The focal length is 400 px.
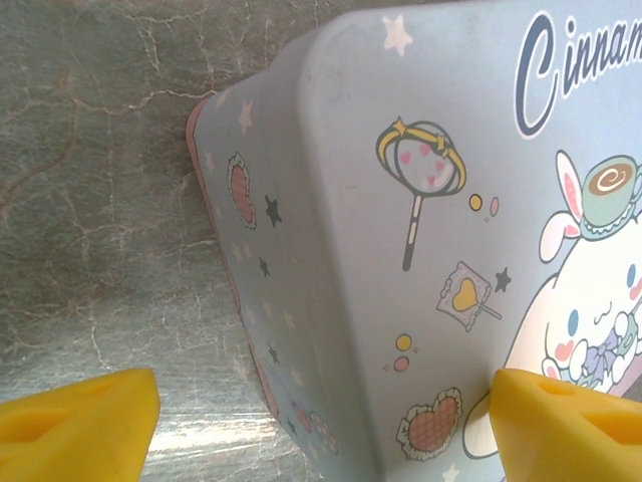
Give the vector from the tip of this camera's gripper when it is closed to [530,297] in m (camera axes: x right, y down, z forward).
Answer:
(0.050, -0.021, 0.000)

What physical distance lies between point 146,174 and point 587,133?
117mm

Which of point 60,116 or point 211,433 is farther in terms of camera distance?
point 211,433

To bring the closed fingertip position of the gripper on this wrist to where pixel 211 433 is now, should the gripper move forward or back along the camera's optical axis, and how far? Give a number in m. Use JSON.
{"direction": "forward", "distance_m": 0.045}

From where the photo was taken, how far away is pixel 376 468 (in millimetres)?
77

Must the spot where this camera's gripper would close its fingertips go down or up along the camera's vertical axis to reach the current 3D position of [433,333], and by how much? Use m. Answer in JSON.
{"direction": "up", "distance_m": 0.017}

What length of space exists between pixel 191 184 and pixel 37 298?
2.03 inches

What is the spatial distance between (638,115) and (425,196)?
0.274 ft

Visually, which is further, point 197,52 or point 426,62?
point 197,52

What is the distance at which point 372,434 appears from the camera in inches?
2.91

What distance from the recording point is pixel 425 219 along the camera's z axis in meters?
0.07

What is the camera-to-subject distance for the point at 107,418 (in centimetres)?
7.4

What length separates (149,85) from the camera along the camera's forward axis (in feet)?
0.36

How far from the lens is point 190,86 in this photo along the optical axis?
0.12 m

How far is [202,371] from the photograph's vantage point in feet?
0.44

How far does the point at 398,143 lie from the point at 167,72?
0.267 ft

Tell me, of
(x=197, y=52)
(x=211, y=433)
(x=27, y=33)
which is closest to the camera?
(x=27, y=33)

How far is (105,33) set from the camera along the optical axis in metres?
0.10

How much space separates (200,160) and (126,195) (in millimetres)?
23

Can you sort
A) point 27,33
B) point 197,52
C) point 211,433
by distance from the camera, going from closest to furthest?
point 27,33, point 197,52, point 211,433

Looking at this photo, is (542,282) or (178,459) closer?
(542,282)

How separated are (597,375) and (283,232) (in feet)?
0.38

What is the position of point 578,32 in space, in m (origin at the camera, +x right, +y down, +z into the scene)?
(0.058, -0.046, 0.086)

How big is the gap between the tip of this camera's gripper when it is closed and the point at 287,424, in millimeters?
44

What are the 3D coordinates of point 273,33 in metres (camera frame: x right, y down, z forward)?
(-0.014, -0.068, 0.127)

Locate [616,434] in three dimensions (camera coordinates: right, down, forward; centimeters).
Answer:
(5.5, 3.5, 7.1)

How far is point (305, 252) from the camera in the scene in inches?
2.76
